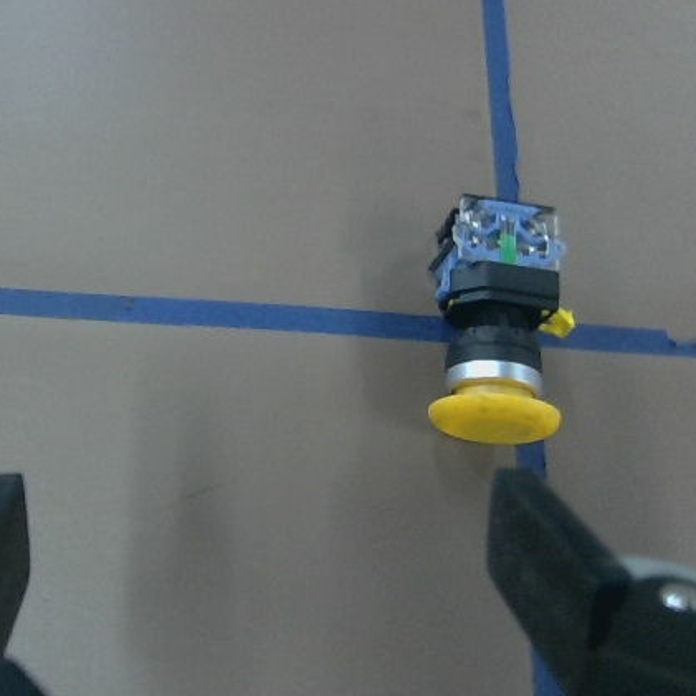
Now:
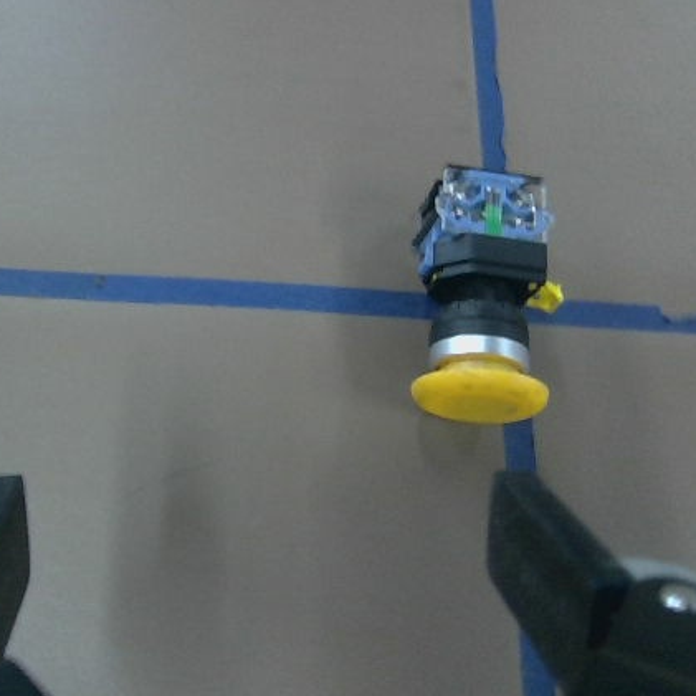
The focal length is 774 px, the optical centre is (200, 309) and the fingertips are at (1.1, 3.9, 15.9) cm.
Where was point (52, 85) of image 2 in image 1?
[80, 113]
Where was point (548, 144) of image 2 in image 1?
[560, 173]
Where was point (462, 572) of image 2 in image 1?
[473, 584]
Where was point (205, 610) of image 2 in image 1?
[225, 622]
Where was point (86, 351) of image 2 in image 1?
[116, 371]
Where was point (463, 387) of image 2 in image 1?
[479, 411]
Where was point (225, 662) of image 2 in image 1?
[242, 671]
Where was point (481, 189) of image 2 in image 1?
[496, 218]
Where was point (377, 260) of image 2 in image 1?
[395, 284]
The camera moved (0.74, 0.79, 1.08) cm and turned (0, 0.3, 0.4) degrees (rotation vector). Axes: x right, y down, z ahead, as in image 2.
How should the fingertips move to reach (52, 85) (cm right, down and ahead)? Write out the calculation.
Match in image 1: (80, 113)
Lens distortion: small
With the camera's turn undone = (80, 113) rotated by (0, -0.3, -0.4) degrees = (74, 114)
Shift in y = 114 − 85 = 29 px
Pixels from centre = 114 − 309 = -195 px
Depth = (focal length × move down − pixels from centre × move ahead) ÷ shift = (774 × 0.79 − (-195) × 1.08) ÷ 29 = (611.46 − (-210.6)) ÷ 29 = 822.06 ÷ 29 = 28.3 cm
Right of the camera = (x − centre x) × depth ÷ focal length = (52 − 200) × 28.3 ÷ 774 = -5.4 cm
Down from the camera = (y − centre y) × depth ÷ focal length = (85 − 309) × 28.3 ÷ 774 = -8.2 cm
Offset = (right, down, depth) − fingertips = (-5.4, -8.2, 28.3) − (1.1, 3.9, 15.9) = (-6.5, -12.1, 12.4) cm
Between the fingers? no
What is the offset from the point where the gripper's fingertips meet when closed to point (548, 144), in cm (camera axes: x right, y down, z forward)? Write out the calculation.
Match in image 1: (560, 173)
Lens distortion: small
With the camera's turn undone = (560, 173) rotated by (0, -0.3, -0.4) degrees = (554, 171)
Shift in y = 171 − 144 = 27 px
Pixels from centre = 171 − 309 = -138 px
Depth = (focal length × move down − pixels from centre × move ahead) ÷ shift = (774 × 0.79 − (-138) × 1.08) ÷ 27 = (611.46 − (-149.04)) ÷ 27 = 760.5 ÷ 27 = 28.2 cm
Right of the camera = (x − centre x) × depth ÷ focal length = (548 − 200) × 28.2 ÷ 774 = 12.7 cm
Down from the camera = (y − centre y) × depth ÷ focal length = (144 − 309) × 28.2 ÷ 774 = -6.0 cm
Offset = (right, down, depth) − fingertips = (12.7, -6.0, 28.2) − (1.1, 3.9, 15.9) = (11.6, -9.9, 12.3) cm
Between the fingers? no
